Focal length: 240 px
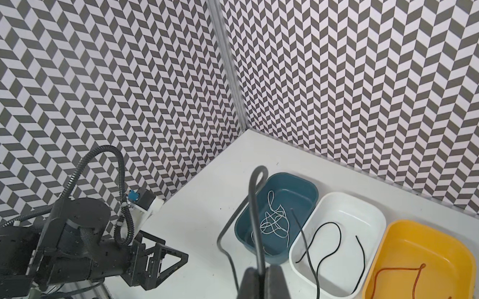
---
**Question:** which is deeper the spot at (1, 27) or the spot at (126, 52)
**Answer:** spot at (126, 52)

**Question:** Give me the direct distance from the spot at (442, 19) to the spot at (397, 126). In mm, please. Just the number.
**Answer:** 246

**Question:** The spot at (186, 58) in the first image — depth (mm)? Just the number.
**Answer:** 810

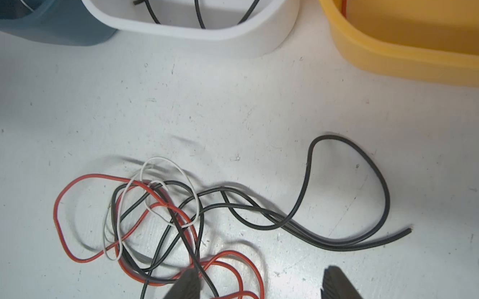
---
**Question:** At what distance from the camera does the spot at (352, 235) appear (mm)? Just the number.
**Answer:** 173

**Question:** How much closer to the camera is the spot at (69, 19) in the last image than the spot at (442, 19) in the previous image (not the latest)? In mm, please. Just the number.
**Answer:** 215

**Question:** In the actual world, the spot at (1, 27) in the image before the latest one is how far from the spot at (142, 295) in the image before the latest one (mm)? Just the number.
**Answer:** 654

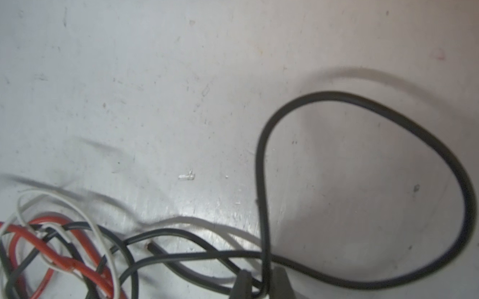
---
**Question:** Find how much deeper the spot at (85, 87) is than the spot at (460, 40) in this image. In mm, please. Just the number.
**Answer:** 53

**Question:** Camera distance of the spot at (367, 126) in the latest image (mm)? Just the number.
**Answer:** 92

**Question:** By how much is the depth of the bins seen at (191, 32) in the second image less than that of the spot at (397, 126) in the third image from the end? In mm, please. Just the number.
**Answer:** 445

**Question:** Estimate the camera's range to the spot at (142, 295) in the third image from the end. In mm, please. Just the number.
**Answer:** 663

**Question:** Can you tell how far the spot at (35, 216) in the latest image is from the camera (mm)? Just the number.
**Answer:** 147

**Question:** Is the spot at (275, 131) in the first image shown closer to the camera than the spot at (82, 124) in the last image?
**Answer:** No

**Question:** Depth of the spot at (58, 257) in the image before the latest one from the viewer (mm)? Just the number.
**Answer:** 259

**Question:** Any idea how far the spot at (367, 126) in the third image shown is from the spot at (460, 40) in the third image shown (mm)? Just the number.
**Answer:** 41

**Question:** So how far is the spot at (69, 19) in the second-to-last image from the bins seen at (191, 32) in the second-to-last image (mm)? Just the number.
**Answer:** 130

